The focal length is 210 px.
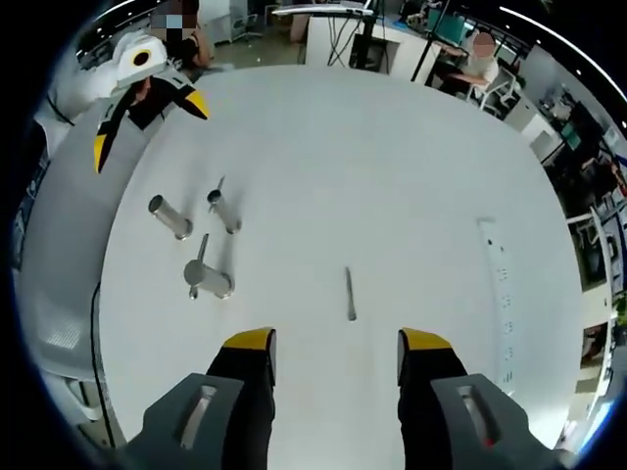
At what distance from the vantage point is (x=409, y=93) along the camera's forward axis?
37.8 centimetres

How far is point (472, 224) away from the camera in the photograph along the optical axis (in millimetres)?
251

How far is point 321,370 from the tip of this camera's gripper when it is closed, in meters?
0.07

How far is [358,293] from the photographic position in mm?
200

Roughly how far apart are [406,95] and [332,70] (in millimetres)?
184

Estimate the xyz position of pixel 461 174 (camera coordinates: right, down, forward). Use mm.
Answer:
(233, -111, 288)

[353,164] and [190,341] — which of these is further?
[353,164]

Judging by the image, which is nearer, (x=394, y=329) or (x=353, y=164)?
(x=394, y=329)

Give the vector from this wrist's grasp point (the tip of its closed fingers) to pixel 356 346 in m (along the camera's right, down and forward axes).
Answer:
(0.025, 0.040, 0.055)

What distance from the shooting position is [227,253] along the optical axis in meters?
0.20

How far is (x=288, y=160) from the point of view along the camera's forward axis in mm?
253

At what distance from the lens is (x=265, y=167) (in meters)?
0.25

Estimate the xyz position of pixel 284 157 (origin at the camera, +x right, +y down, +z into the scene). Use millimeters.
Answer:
(-54, -109, 255)

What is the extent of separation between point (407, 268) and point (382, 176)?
0.12 metres

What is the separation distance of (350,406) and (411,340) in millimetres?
137

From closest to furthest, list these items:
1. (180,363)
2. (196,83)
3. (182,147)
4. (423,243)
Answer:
(180,363) < (423,243) < (182,147) < (196,83)

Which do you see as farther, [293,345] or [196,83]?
[196,83]

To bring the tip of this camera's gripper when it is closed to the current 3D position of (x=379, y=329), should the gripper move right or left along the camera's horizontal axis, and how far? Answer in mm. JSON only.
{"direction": "right", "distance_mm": 50}

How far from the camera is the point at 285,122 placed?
0.927ft

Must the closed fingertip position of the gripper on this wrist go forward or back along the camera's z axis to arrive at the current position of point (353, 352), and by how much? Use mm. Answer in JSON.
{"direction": "forward", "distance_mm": 53}

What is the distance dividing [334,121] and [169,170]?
267mm

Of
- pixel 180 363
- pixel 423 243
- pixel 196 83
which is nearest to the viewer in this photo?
pixel 180 363

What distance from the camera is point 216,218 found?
0.700 feet

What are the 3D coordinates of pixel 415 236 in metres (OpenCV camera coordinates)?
(0.107, -0.004, 0.232)

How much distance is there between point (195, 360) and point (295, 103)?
0.40 meters

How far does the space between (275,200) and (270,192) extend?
0.042 ft

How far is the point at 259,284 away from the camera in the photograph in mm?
193
